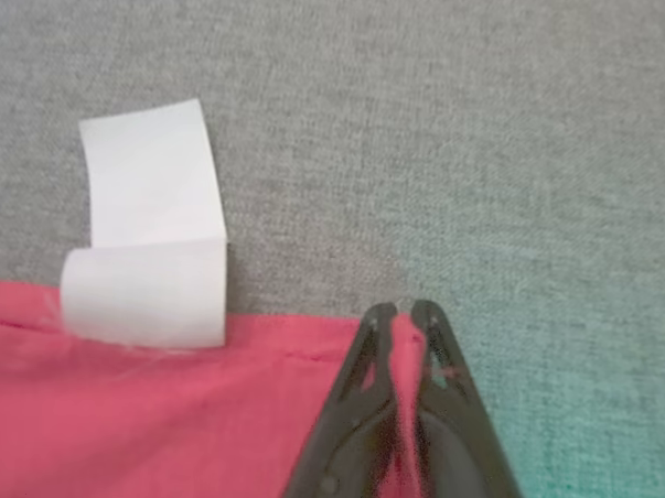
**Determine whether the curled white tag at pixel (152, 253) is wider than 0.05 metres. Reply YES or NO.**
NO

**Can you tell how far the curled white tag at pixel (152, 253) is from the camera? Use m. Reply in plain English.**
The curled white tag at pixel (152, 253) is at a depth of 0.102 metres.

